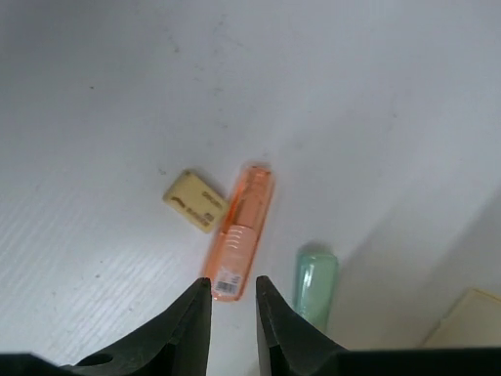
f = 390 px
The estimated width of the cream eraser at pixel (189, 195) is 0.02m.
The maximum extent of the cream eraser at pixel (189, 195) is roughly 0.03m.
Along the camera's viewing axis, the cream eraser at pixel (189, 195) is 0.22m out.
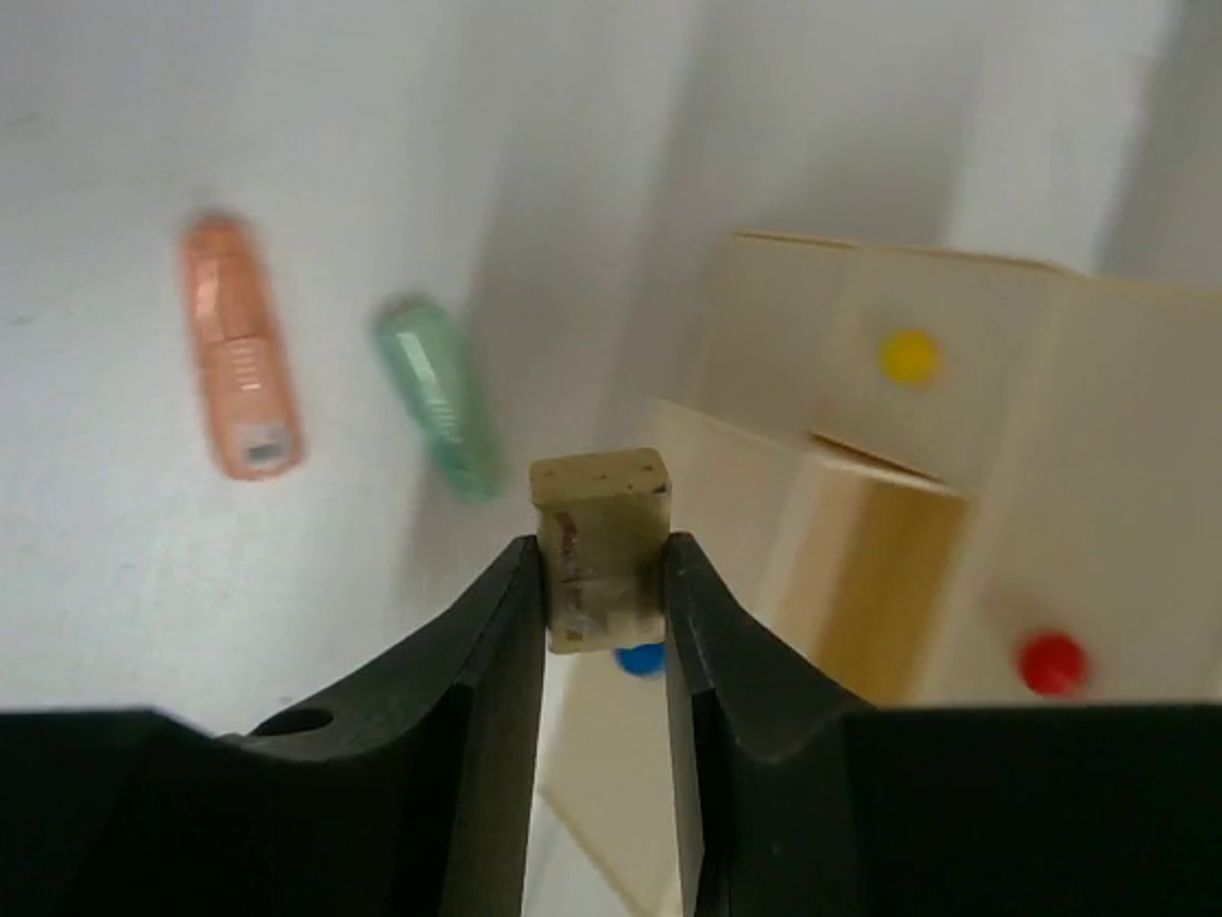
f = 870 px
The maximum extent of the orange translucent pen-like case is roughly 0.09m.
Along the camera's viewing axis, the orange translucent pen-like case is 0.28m out.
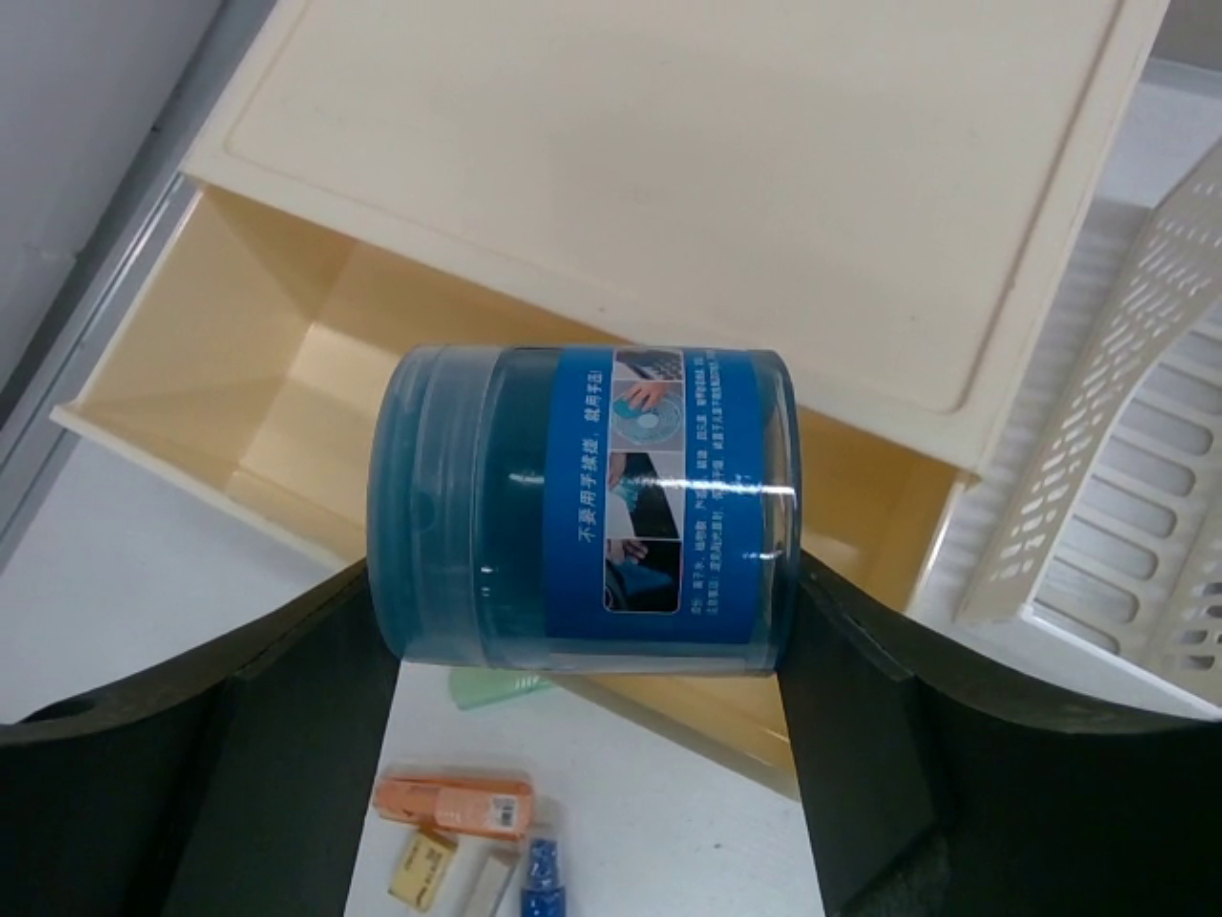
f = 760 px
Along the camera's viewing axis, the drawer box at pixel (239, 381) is 0.26m out.
